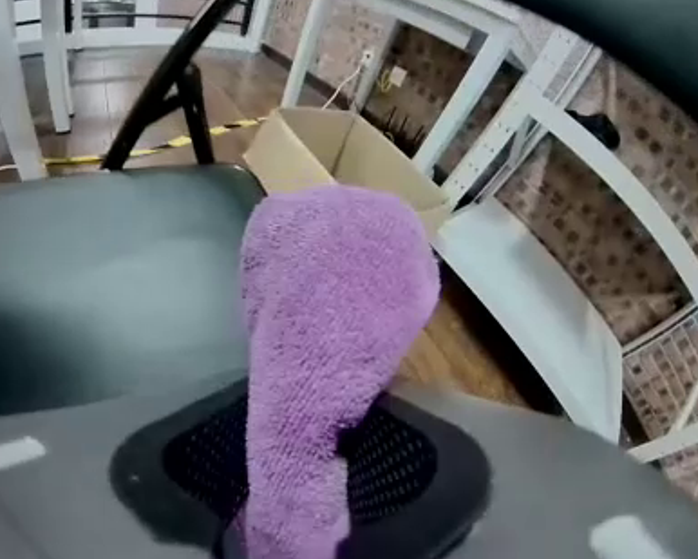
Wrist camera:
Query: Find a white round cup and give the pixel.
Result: no white round cup in this image
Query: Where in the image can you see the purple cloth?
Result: <322, 375>
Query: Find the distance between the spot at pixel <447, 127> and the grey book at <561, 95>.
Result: not in frame
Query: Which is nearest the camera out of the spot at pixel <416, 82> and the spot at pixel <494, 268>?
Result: the spot at pixel <494, 268>
